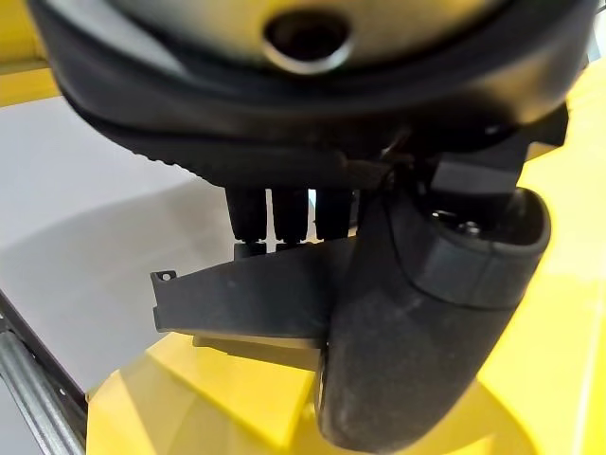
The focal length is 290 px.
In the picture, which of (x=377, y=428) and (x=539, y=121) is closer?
(x=539, y=121)

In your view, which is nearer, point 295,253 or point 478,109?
point 478,109

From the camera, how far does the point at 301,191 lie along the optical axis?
13.1 cm

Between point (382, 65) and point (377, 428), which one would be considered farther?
point (377, 428)

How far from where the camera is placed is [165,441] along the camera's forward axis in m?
0.120

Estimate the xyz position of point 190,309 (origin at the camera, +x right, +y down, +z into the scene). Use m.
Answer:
(-0.050, 0.027, 0.113)

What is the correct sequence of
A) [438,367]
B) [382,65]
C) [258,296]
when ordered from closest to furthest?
[382,65], [438,367], [258,296]

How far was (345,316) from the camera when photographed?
3.10 inches

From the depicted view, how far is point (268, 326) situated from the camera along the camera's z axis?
9.6 cm

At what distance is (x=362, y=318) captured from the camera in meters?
0.074

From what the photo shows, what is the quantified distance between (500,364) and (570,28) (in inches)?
4.50

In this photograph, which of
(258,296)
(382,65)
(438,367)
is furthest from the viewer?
(258,296)

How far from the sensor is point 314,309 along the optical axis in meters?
0.089

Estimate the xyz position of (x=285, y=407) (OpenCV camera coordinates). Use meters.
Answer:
(-0.012, 0.062, 0.107)

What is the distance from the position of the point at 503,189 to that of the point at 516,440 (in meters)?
0.093

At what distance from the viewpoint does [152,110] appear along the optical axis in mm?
51

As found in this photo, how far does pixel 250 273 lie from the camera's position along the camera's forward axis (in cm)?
10.3

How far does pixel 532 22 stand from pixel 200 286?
0.380 ft

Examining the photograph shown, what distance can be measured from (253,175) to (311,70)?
34 millimetres

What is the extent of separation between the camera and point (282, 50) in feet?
0.152

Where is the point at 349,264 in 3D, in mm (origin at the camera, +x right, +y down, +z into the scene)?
(9, 7, 82)

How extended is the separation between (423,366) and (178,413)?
0.361 ft
